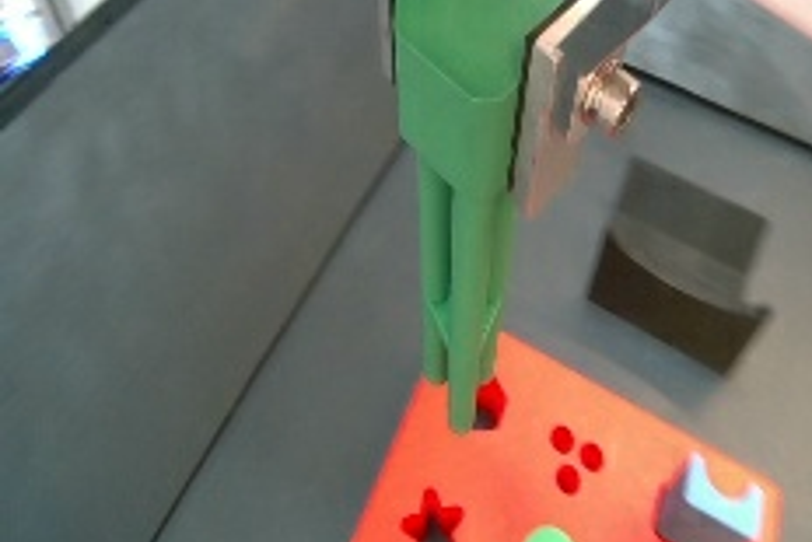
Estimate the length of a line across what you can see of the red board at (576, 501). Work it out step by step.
Actual size ≈ 25.6 cm
Endpoints: (369, 501), (778, 501)
Size in pixels = 778 - 369 = 409 px
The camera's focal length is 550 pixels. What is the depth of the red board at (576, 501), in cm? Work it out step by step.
Distance from the camera = focal length × actual size / size in pixels = 550 × 25.6 / 409 = 34.4 cm
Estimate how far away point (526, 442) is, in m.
0.360
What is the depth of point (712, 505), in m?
0.291
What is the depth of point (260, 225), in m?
0.445
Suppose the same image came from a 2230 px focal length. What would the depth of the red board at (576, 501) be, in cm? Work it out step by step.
Distance from the camera = focal length × actual size / size in pixels = 2230 × 25.6 / 409 = 139.6 cm
